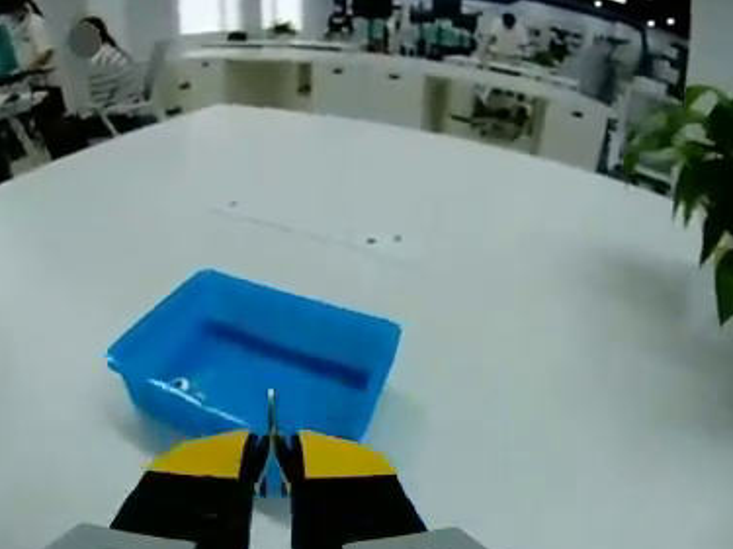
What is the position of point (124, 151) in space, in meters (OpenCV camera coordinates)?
(-0.478, -0.245, 0.697)

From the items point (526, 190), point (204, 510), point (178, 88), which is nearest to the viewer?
point (204, 510)

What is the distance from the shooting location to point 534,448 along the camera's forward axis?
0.27m

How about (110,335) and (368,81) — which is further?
(368,81)

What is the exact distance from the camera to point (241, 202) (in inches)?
21.36

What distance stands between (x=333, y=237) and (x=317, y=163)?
0.27 meters

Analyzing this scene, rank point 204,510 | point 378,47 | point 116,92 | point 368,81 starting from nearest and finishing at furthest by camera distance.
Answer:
1. point 204,510
2. point 116,92
3. point 368,81
4. point 378,47

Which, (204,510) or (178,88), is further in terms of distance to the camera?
(178,88)

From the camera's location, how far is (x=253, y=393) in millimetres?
281

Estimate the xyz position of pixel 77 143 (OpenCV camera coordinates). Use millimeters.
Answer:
(-1603, -728, 1825)

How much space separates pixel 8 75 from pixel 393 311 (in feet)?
5.91

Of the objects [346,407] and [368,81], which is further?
[368,81]

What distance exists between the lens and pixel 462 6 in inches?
174.77

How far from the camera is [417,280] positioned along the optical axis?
430mm

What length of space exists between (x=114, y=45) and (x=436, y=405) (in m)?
2.34

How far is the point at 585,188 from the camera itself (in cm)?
74.8

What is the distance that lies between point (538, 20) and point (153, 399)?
5.54 m

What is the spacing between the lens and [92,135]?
183.9 cm

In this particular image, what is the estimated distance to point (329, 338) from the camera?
1.001 ft

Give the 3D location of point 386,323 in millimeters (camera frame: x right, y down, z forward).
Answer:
(14, 34, 287)

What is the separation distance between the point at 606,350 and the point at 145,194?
62.6cm

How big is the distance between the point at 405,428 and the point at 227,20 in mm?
5737

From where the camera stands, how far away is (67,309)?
0.32m
